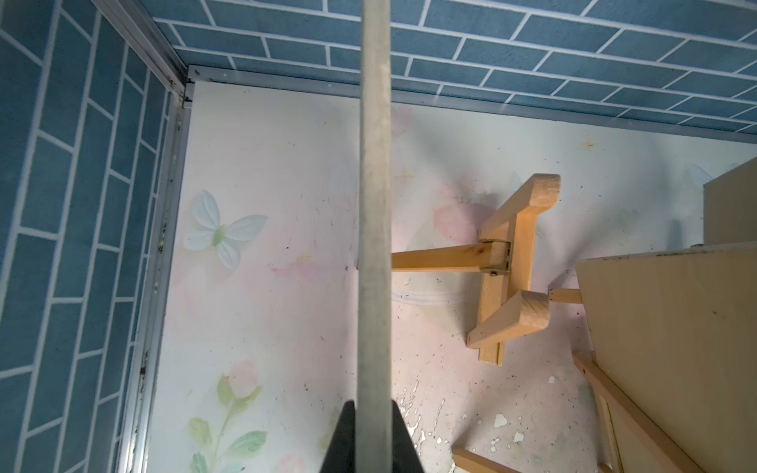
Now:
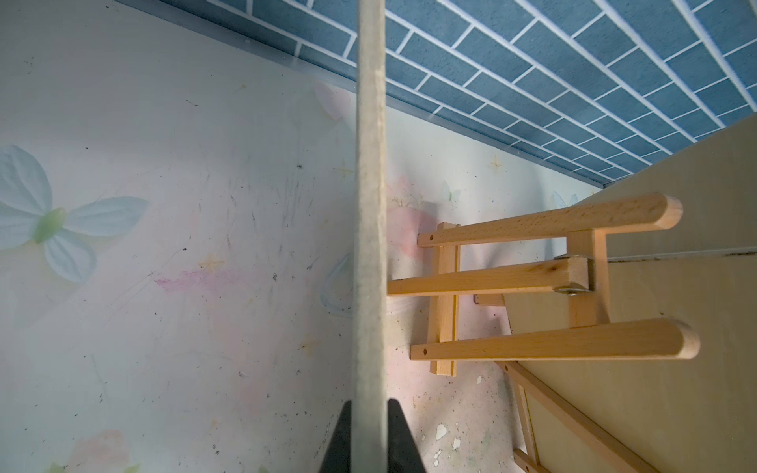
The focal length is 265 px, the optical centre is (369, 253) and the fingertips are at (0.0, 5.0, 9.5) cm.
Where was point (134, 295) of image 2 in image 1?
[259, 278]
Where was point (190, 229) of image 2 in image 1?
[290, 234]
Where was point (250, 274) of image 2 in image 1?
[329, 265]
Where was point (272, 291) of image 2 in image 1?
[344, 278]
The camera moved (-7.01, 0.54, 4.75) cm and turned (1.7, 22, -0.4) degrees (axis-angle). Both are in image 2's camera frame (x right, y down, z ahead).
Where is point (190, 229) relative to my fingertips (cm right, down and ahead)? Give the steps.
Match in image 1: (290, 234)
Lens distortion: small
With the camera's turn undone = (290, 234) rotated by (-1.7, -22, 0.4) degrees = (158, 238)
Disparity in x = 158 - 190 = -32 px
Pixels from centre = 158 - 369 = -211 px
Depth = (focal length · move right - pixels from centre · move ahead) / disparity = (265 · (-7.01) - (-211) · 4.75) / (-32) = (-1857.65 - (-1002.25)) / (-32) = -855.4 / (-32) = 26.7 cm
Right of the camera = (x - centre x) · depth / focal length = (190 - 369) · 26.7 / 265 = -18.0 cm
Down from the camera = (y - centre y) · depth / focal length = (229 - 253) · 26.7 / 265 = -2.4 cm
Offset = (right, down, depth) - fingertips = (-18.0, -2.4, 26.7) - (0.0, 5.0, 9.5) = (-18.0, -7.4, 17.2) cm
Between the fingers? no
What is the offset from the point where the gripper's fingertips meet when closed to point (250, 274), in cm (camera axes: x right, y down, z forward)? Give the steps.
Match in image 1: (329, 265)
Lens distortion: small
With the camera's turn undone = (329, 265) rotated by (-1.7, -22, 0.4) degrees = (212, 275)
Disparity in x = 212 - 250 = -38 px
Pixels from centre = 212 - 369 = -157 px
Depth = (focal length · move right - pixels from centre · move ahead) / disparity = (265 · (-7.01) - (-157) · 4.75) / (-38) = (-1857.65 - (-745.75)) / (-38) = -1111.9 / (-38) = 29.3 cm
Right of the camera = (x - centre x) · depth / focal length = (250 - 369) · 29.3 / 265 = -13.2 cm
Down from the camera = (y - centre y) · depth / focal length = (274 - 253) · 29.3 / 265 = 2.3 cm
Offset = (right, down, depth) - fingertips = (-13.2, 2.3, 29.3) - (0.0, 5.0, 9.5) = (-13.2, -2.7, 19.8) cm
Between the fingers? no
